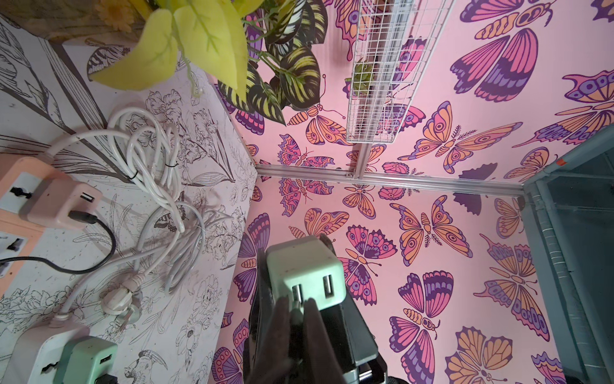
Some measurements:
Q1. The pink adapter at pixel (56, 206) or the small grey plug at pixel (297, 309), farther from camera?
A1. The pink adapter sits farther back.

Q2. please estimate depth for the surface at (219, 230)
A2. The camera is 608 mm from the surface at (219, 230).

Q3. Depth check: is the surface at (266, 47) in front of the surface at (133, 80) from the camera's point of view?
A3. No

Q4. Does the surface at (337, 174) or the surface at (311, 291) sit farther from the camera?
A4. The surface at (337, 174), by depth.

